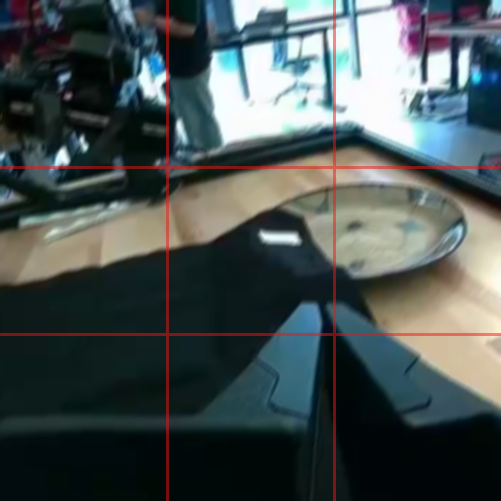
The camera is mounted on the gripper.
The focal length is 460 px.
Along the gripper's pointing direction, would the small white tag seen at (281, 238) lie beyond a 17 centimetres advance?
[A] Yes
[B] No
A
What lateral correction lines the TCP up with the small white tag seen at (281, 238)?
1.8 centimetres to the left.
